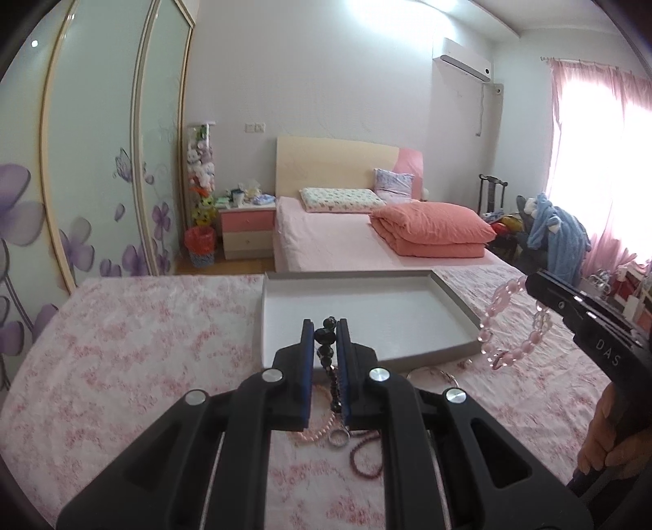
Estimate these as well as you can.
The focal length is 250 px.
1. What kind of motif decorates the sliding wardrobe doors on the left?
Purple flowers and butterflies
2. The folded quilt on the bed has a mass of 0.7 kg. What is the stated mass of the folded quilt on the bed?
The stated mass of the folded quilt is 0.7 kg.
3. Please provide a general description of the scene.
The photograph shows a bedroom with a bed against the far wall, a bedside cabinet, a wall-mounted air conditioner and a bright window with pink curtains. In the foreground, a black gripper is positioned over a surface covered with patterned fabric, on which a shallow tray and several beaded items are placed.
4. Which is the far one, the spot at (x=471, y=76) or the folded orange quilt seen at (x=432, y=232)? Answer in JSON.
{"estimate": "spot at (x=471, y=76)"}
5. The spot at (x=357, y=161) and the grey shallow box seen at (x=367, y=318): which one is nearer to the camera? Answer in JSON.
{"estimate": "grey shallow box seen at (x=367, y=318)"}
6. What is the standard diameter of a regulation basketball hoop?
18 inches (about 45.7 cm)
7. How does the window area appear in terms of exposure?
Bright and overexposed
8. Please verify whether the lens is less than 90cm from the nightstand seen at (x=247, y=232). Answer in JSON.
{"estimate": false}
